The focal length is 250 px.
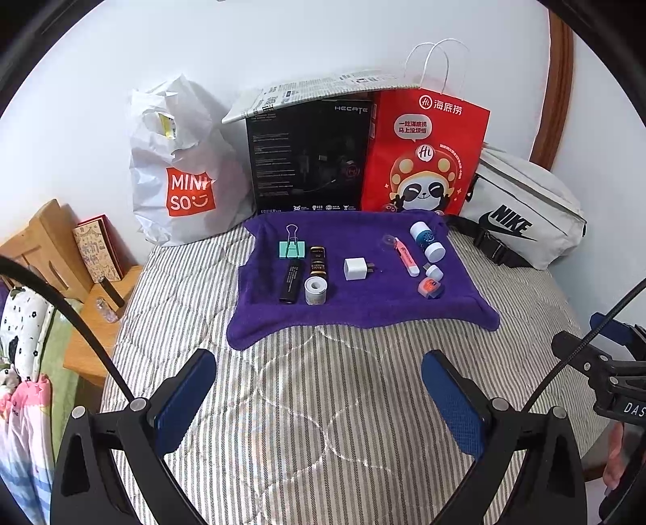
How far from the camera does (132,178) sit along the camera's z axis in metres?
0.32

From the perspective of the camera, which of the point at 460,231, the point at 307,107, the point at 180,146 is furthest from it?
the point at 460,231

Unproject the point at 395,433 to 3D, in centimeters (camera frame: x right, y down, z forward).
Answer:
(8.7, 17.3, 23.2)

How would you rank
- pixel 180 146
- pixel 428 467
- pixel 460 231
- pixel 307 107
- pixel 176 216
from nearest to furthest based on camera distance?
1. pixel 428 467
2. pixel 180 146
3. pixel 307 107
4. pixel 176 216
5. pixel 460 231

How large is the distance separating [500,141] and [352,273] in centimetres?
55.5

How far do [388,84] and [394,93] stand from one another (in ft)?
0.20

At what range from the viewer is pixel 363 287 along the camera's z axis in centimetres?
36.7

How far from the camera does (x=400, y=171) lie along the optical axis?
16.08 inches

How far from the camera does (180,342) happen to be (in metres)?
0.30

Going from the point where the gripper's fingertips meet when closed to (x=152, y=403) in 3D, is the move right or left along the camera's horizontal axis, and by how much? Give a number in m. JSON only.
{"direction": "left", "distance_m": 0.057}

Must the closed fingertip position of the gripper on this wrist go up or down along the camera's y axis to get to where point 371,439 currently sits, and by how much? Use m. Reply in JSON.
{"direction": "down", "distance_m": 0.142}

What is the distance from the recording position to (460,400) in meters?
0.07

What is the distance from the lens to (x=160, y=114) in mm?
213

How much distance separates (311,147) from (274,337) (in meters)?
0.32

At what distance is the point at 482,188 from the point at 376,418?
0.48m

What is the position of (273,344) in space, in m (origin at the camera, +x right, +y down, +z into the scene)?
(-0.058, 0.082, 0.309)

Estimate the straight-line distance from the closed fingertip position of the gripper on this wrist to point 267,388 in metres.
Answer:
0.18

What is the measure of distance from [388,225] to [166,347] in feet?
1.40

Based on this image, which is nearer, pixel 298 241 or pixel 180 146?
pixel 180 146

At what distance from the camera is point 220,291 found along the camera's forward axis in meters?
0.37

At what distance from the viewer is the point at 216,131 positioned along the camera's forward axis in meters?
0.32

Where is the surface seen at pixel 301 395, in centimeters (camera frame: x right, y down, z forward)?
(-2.0, 13.3, 26.7)

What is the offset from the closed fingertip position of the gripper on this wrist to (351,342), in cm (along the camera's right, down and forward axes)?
(4.3, 4.5, 18.2)

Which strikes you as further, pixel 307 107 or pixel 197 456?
pixel 307 107

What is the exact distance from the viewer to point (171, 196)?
1.124 ft

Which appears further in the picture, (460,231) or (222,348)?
(460,231)
